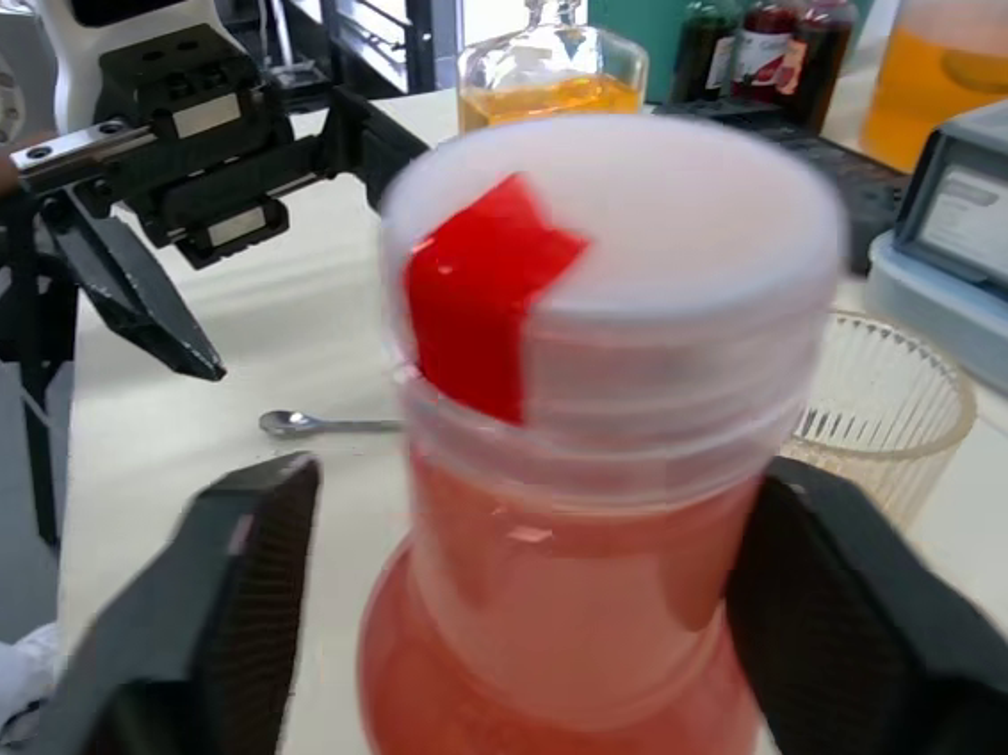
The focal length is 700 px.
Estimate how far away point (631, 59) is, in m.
0.35
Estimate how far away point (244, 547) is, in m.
0.07
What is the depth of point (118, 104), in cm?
19.3
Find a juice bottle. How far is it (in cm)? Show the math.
Pixel: (558, 66)
Opposite edges: (459, 70), (641, 49)
Size in the image = √((641 − 459)² + (70 − 49)²) = 183 px
True size ≈ 9.4 cm
Depth = focal length × true size ÷ size in the image = 700 × 9.4 ÷ 183 = 36.0 cm
